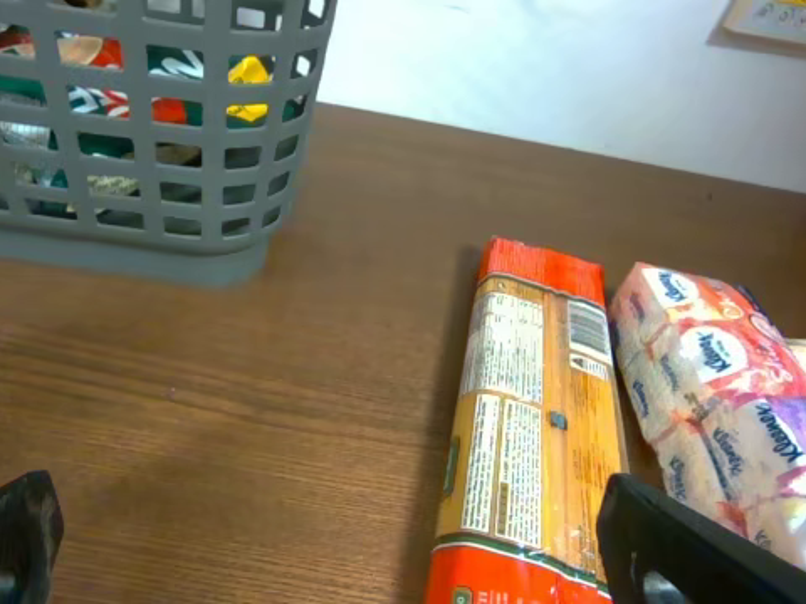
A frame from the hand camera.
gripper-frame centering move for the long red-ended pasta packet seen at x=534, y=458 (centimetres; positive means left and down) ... (-9, 10)
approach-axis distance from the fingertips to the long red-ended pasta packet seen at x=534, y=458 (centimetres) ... 12
